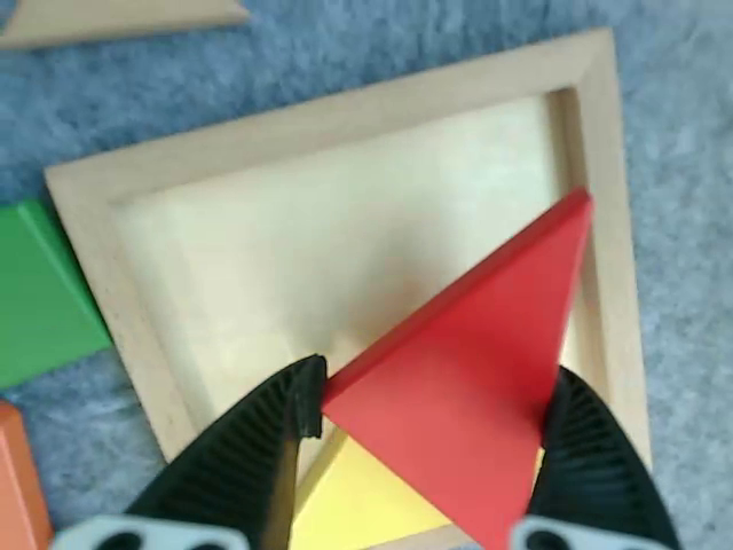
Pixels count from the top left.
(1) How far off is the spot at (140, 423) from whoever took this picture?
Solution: About 12.9 centimetres.
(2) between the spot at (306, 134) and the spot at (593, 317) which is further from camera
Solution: The spot at (593, 317).
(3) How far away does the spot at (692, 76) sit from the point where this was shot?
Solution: About 12.3 centimetres.
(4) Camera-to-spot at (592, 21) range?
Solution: About 11.7 centimetres.
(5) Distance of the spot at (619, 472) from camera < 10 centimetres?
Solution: Yes.
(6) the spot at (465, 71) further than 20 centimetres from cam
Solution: No.
